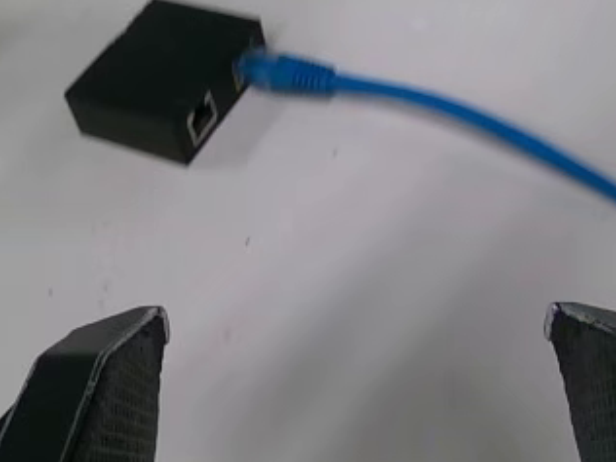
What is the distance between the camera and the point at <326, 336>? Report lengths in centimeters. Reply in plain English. From the lens, the point at <326, 336> is about 18.7 centimeters away.
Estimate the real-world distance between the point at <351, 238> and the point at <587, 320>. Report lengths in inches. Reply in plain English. A string stretched from the point at <351, 238> to the point at <587, 320> would measure 4.6 inches.
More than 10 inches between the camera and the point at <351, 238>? nope
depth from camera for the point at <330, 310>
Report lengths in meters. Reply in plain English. The point at <330, 310> is at a depth of 0.192 meters.
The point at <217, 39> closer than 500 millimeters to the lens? yep
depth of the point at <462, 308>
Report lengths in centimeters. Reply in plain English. The point at <462, 308> appears at a camera distance of 18.7 centimeters.
